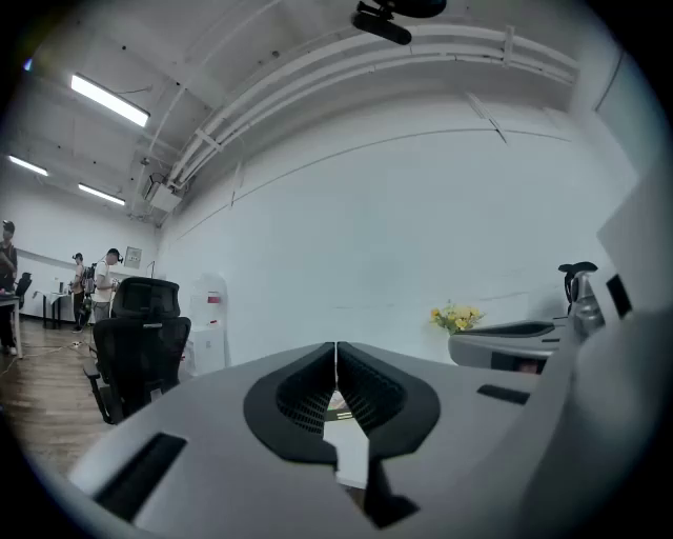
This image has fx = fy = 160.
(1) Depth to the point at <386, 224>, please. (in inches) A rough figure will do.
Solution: 32 in
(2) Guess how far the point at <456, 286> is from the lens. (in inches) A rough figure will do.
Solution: 25 in
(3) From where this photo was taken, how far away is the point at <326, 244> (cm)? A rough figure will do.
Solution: 92 cm
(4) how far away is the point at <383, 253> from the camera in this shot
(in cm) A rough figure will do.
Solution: 79 cm
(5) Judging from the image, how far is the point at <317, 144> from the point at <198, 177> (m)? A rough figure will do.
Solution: 2.87 m
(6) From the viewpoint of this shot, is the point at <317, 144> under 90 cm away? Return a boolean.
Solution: false
